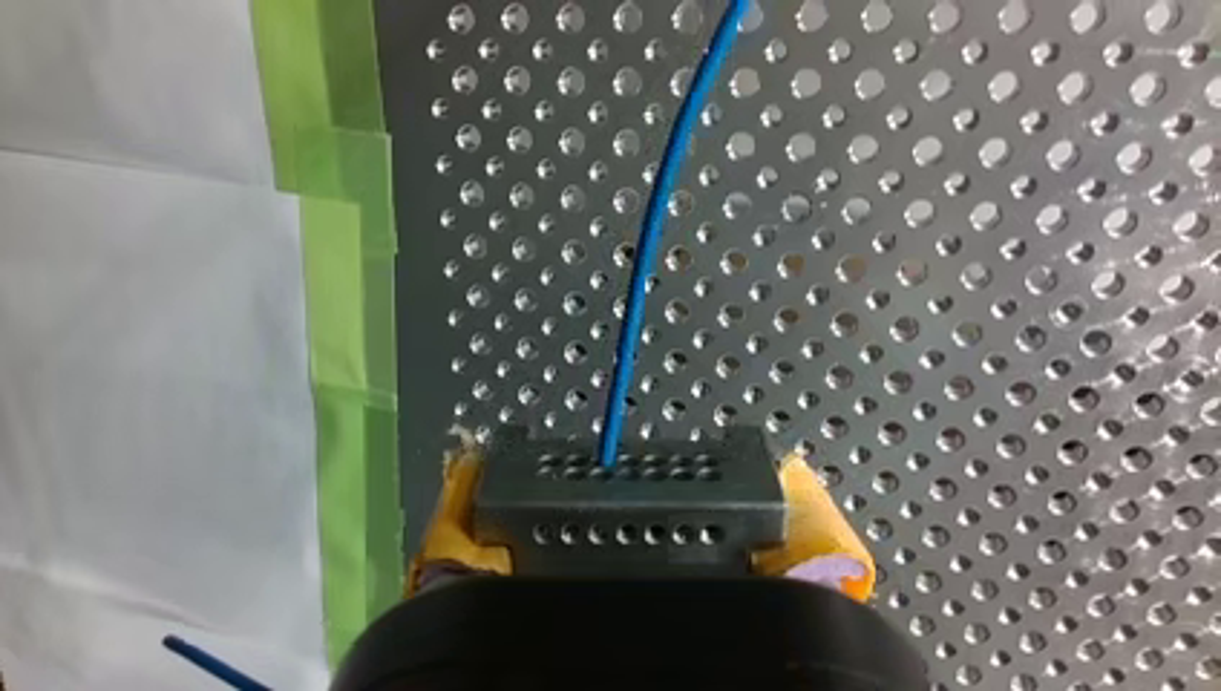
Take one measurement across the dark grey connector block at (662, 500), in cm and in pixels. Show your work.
Real span ≈ 4.4 cm
Opposite edges: (476, 500), (781, 500)
Span in the image = 781 - 476 = 305 px
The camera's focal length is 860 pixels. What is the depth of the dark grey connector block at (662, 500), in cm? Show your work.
Depth = focal length × real span / span in the image = 860 × 4.4 / 305 = 12.4 cm
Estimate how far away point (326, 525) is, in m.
0.402
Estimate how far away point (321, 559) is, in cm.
41.1
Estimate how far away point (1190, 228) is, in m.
0.273
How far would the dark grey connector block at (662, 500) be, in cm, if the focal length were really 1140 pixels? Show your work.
Depth = focal length × real span / span in the image = 1140 × 4.4 / 305 = 16.4 cm
